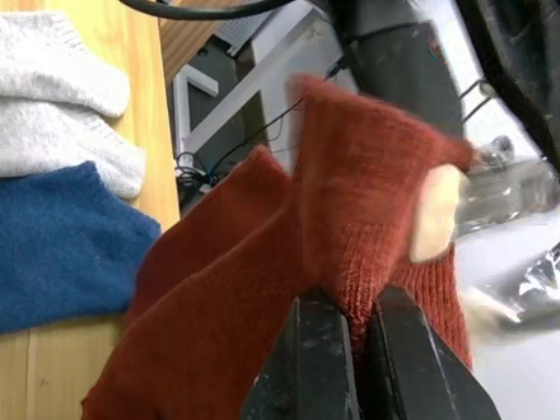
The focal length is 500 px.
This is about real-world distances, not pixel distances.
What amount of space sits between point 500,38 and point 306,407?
0.09m

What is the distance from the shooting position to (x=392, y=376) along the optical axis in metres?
0.07

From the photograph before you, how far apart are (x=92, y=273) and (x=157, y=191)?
10.1 cm

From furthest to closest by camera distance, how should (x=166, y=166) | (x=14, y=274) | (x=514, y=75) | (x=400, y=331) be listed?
(x=166, y=166), (x=14, y=274), (x=514, y=75), (x=400, y=331)

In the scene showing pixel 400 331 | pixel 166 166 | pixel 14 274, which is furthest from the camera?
pixel 166 166

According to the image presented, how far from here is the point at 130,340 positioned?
0.15m

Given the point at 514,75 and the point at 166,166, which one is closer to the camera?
the point at 514,75

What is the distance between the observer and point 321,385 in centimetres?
6.5

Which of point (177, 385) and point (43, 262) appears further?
point (43, 262)

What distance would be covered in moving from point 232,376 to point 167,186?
0.31 metres

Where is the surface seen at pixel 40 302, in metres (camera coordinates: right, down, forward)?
(-0.137, 0.053, 0.286)

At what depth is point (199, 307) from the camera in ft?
0.42

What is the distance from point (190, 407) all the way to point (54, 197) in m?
0.23

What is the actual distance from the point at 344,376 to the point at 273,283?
0.154ft

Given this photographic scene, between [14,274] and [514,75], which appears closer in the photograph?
[514,75]

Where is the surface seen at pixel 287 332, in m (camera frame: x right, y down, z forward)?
(0.001, 0.019, 0.076)

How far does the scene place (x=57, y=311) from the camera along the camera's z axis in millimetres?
292

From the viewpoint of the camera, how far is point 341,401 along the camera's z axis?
0.06m

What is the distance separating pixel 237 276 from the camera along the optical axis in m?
0.12

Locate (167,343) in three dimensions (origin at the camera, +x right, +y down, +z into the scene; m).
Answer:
(-0.031, 0.037, 0.136)

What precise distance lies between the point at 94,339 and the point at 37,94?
0.560 feet

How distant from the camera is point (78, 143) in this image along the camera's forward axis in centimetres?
35.7

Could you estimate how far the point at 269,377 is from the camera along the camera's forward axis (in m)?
0.07
